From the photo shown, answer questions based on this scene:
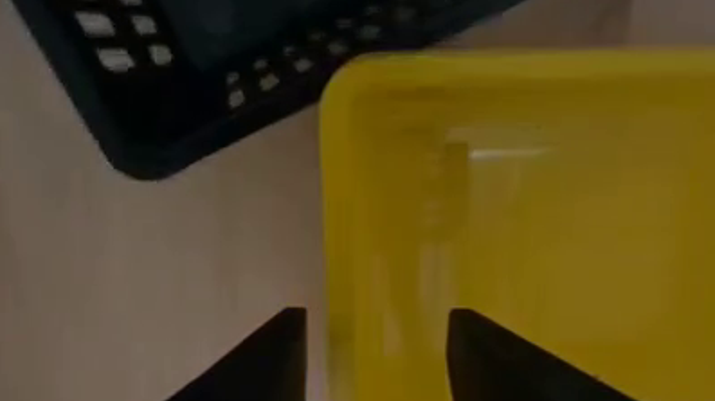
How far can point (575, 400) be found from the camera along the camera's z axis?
0.069m

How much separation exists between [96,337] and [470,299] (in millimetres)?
105

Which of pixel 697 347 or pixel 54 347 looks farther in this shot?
pixel 697 347

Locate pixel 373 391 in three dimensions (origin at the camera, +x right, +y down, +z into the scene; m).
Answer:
(0.005, 0.055, 0.166)

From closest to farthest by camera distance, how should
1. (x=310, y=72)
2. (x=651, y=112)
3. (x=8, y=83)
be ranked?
(x=310, y=72) < (x=8, y=83) < (x=651, y=112)

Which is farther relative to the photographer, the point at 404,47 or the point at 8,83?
the point at 8,83

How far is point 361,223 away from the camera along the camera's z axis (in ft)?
0.511

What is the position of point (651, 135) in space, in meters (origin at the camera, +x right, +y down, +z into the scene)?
(0.080, -0.017, 0.163)

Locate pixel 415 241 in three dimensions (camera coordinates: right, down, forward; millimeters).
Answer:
(16, 11, 160)

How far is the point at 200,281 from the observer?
0.157 m

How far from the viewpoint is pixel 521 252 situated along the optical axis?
166 millimetres

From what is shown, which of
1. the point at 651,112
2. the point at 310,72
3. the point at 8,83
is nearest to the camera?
the point at 310,72

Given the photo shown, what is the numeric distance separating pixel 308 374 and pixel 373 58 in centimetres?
10.1

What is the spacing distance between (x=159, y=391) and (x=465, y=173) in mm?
105

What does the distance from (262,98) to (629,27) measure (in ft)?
0.353

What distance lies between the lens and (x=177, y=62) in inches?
5.51

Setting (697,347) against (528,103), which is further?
(697,347)

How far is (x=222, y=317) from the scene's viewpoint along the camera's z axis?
0.159 metres

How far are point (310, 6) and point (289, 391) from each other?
10.1cm

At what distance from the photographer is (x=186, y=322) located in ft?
0.519

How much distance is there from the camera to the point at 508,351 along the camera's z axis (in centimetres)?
8.5

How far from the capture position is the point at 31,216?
0.481 ft

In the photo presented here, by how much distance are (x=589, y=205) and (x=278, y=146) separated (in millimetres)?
88
